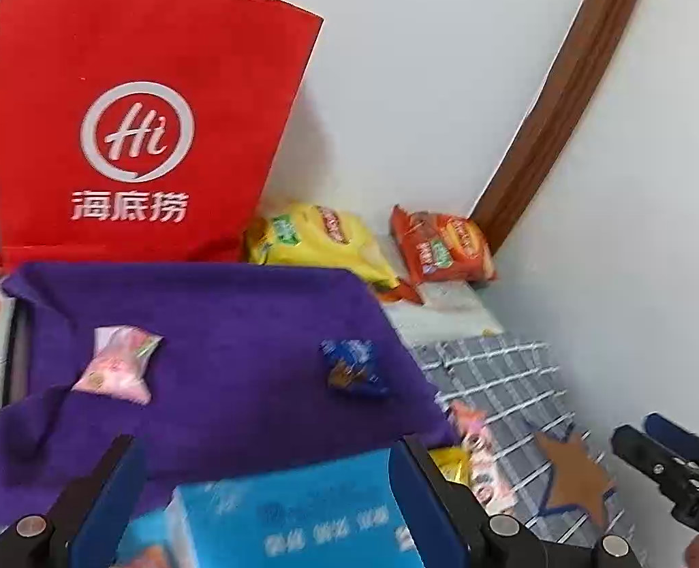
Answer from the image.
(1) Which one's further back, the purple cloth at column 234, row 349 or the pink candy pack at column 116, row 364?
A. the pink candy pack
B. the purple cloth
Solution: B.
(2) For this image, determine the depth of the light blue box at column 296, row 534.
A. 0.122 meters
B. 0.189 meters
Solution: B.
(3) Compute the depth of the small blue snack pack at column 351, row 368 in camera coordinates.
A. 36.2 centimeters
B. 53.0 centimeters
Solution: A.
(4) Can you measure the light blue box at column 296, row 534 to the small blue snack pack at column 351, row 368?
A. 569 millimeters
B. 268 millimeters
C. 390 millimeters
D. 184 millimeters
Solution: D.
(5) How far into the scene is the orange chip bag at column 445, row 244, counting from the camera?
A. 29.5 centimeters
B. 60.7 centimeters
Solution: B.
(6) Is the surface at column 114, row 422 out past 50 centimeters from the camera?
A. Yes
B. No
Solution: B.
